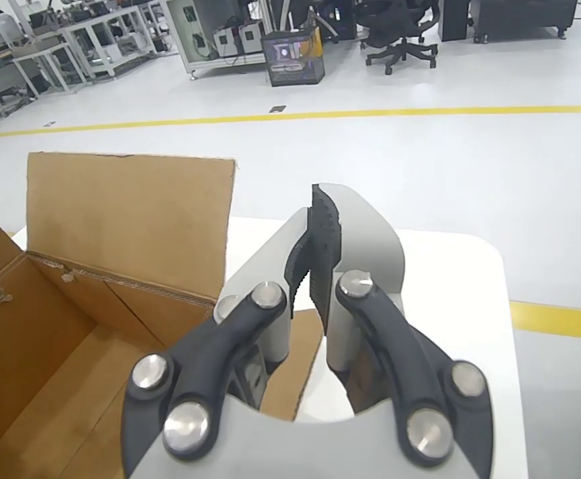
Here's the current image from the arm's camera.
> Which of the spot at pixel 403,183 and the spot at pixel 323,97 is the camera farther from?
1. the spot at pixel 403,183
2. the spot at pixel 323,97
2.
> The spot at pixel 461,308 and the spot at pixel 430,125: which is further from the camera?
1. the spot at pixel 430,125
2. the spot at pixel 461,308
1.
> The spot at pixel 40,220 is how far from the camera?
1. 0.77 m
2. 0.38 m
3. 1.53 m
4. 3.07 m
2.
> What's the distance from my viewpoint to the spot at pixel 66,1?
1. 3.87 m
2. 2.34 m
1.
